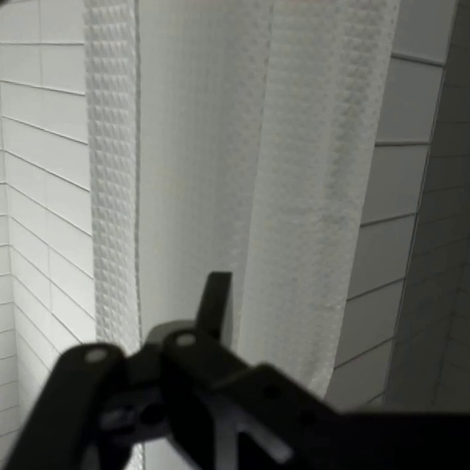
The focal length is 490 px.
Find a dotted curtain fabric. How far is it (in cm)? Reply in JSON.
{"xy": [236, 84], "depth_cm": 29.6}
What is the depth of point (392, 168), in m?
0.460
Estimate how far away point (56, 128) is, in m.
0.867
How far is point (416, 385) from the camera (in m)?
1.293
